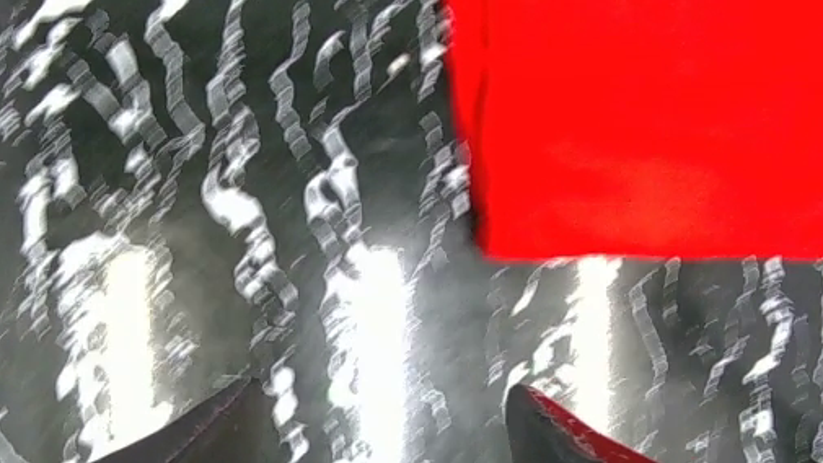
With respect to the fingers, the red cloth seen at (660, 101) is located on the right.
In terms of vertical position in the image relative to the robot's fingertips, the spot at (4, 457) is further down.
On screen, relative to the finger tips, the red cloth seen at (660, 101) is higher.
